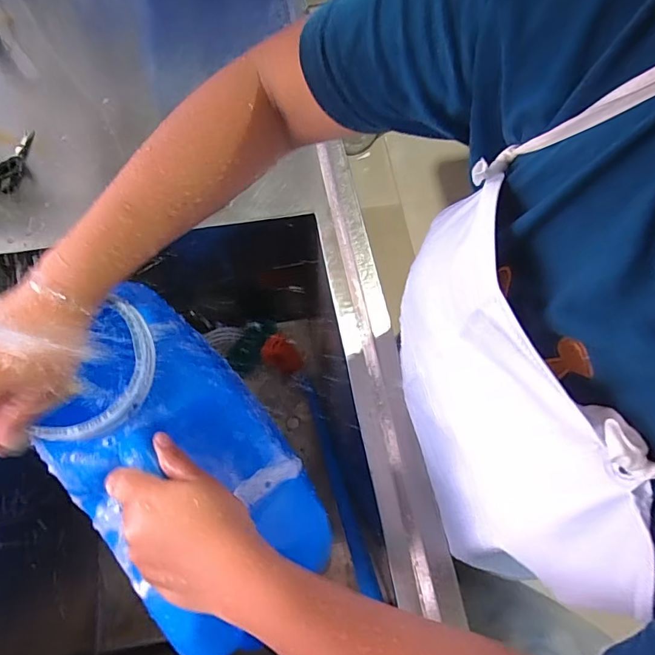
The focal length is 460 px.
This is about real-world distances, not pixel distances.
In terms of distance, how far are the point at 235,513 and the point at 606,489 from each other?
0.21 metres

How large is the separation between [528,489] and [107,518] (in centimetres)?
32.8

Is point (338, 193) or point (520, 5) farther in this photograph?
point (338, 193)

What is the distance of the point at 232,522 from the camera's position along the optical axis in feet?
0.98

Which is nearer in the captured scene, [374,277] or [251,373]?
[374,277]

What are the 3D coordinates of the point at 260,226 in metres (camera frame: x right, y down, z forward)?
(-0.092, -0.136, 0.606)

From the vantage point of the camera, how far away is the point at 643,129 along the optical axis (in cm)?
18.3

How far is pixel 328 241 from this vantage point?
0.59m

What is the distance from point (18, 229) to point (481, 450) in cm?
61.8

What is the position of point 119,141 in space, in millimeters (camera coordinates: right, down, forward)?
(-305, -273, 639)

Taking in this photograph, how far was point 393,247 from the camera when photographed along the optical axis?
1.74 meters

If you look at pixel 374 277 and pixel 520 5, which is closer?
pixel 520 5

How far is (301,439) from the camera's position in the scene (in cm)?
83.4

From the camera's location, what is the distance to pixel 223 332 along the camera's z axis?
86.1 centimetres

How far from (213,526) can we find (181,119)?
0.28m

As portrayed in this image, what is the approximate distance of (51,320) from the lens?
296 millimetres

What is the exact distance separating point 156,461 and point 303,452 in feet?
1.68

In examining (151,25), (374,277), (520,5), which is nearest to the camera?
(520,5)

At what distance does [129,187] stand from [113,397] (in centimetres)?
15.7

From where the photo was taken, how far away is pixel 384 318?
0.57m

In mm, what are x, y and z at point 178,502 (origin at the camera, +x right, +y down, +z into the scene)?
(-101, 117, 299)

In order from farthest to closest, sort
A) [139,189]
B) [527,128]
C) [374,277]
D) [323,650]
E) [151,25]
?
[151,25] → [374,277] → [139,189] → [323,650] → [527,128]

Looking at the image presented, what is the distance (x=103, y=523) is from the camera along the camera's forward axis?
0.38m
